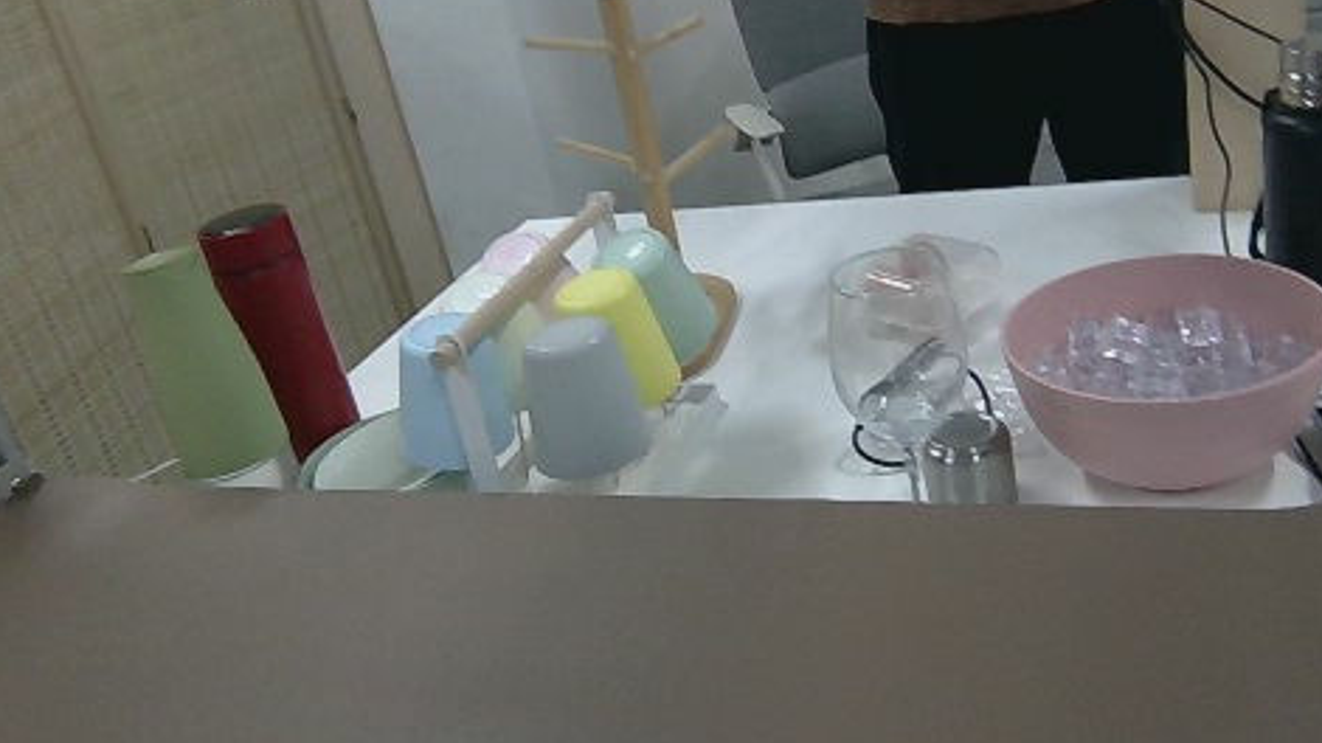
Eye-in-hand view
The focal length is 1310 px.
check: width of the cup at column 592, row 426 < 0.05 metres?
No

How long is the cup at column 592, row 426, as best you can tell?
Approximately 9.9 centimetres.

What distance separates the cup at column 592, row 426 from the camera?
Somewhere near 78.7 centimetres.

